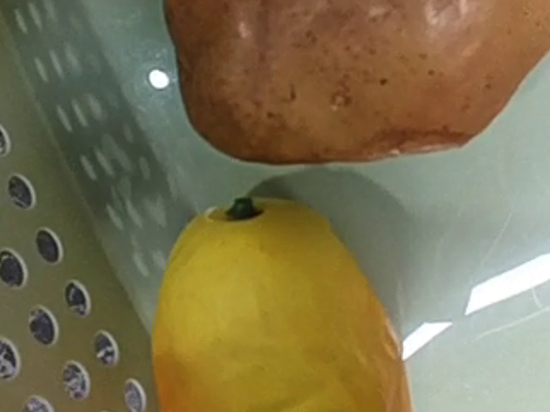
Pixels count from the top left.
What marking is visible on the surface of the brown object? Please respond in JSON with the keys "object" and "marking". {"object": "brown object", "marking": "dark speckles"}
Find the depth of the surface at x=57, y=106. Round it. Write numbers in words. Fifteen centimetres.
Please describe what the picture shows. A yellow, fruit-like object with a green stem spot and a brown, speckled object rest on a glossy, pale surface beside a wall perforated with round holes.
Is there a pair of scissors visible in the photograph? No, there is not.
